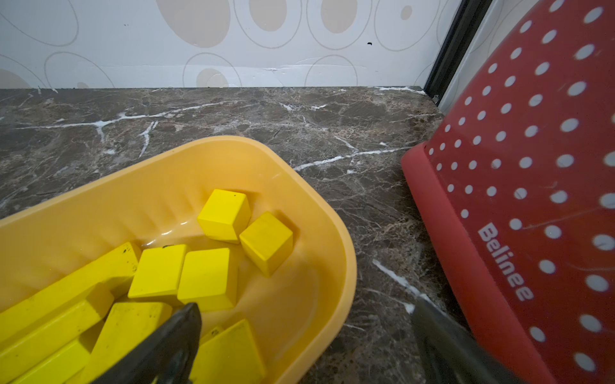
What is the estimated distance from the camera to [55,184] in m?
0.227

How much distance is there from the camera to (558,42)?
0.119 m

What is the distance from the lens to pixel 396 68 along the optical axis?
1.360 feet

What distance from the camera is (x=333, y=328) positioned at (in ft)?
0.323

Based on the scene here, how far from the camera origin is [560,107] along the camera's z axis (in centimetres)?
11.4

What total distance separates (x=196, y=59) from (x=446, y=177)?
1.374 feet

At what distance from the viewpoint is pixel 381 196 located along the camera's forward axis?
0.233m

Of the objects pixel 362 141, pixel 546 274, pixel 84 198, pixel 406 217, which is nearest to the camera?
pixel 546 274

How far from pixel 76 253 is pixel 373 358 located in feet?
0.731

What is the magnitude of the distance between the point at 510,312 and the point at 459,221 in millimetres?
59

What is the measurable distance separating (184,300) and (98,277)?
7.5 centimetres

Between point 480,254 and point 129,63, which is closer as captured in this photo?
point 480,254

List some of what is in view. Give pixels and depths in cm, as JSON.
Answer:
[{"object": "orange-yellow bowl", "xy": [159, 199], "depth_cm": 17.6}, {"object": "basket", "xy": [499, 199], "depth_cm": 13.9}]

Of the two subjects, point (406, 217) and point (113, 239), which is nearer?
point (113, 239)

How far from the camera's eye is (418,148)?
0.742 feet

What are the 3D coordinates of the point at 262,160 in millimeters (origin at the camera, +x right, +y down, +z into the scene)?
(-35, -22, 175)

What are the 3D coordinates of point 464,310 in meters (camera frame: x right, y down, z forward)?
(0.107, 0.076, 0.145)

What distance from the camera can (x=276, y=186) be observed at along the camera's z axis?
0.175 m
